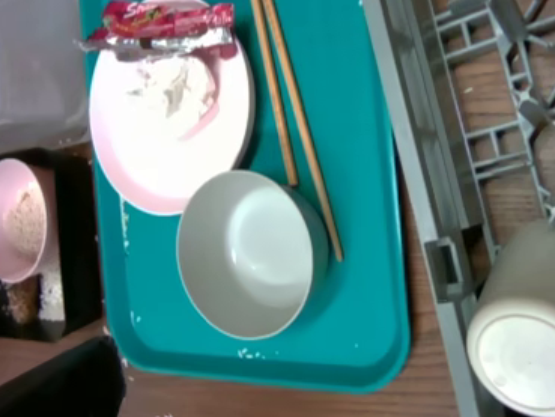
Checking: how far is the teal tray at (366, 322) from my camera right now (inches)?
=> 13.9 in
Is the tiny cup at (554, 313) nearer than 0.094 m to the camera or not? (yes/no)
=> no
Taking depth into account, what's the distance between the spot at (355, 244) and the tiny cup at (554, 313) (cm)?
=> 18.0 cm
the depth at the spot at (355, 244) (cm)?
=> 35.4 cm
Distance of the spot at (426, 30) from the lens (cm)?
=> 28.7 cm
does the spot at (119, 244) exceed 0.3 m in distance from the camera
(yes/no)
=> yes
